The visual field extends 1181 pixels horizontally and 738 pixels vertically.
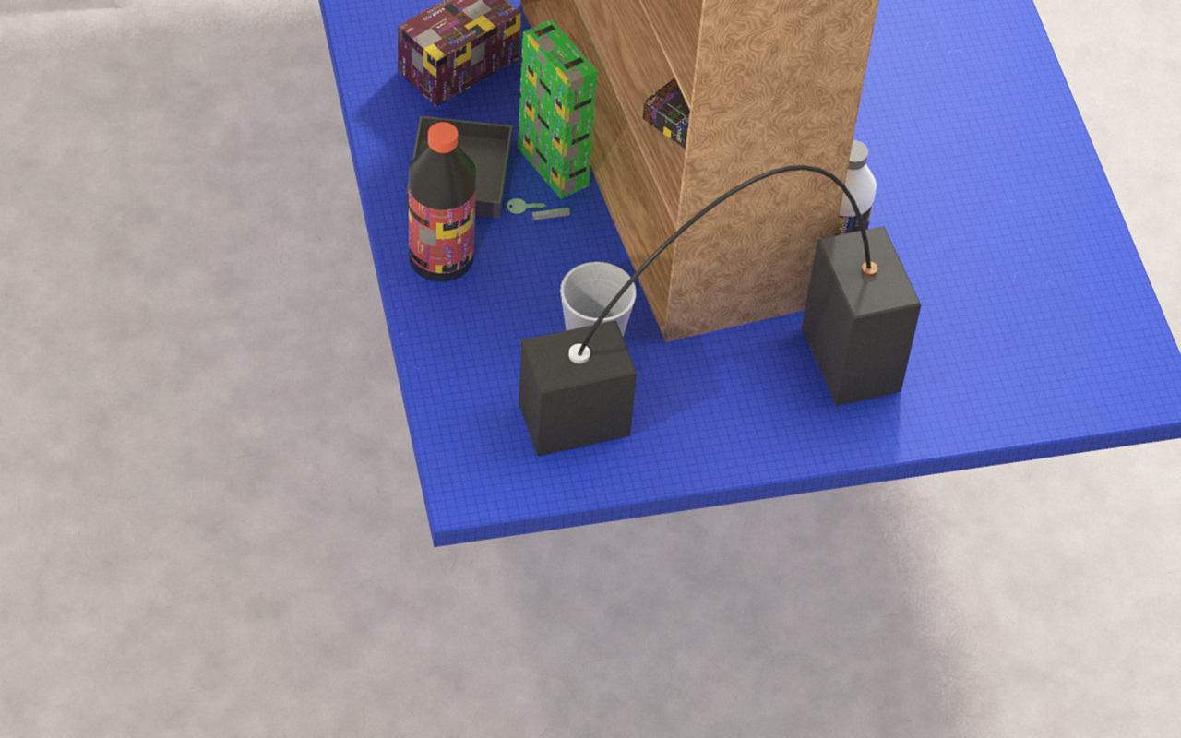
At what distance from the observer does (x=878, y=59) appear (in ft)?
10.683

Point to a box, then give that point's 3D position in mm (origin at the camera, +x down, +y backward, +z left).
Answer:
[556,108], at (-276, -3008, 36)

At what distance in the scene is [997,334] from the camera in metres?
3.021

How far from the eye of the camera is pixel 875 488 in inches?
152.21

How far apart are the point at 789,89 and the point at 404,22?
0.592 meters

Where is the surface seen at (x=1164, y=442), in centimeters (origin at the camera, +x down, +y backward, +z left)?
(10.2, -393.9, -79.6)

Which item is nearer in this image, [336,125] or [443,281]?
[443,281]

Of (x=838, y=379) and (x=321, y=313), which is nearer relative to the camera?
(x=838, y=379)

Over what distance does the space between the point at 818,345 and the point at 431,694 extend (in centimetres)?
91.6

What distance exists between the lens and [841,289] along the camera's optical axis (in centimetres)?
285.5

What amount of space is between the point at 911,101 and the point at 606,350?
58.7cm

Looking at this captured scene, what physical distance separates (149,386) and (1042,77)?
134.8cm

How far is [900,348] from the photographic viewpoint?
2.901m

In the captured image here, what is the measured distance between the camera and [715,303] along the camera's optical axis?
116.80 inches

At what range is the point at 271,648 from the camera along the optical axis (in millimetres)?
3664

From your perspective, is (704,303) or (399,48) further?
(399,48)

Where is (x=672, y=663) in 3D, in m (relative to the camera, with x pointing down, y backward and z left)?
(0.382, -3.682, -0.106)

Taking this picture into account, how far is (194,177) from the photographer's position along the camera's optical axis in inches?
162.96
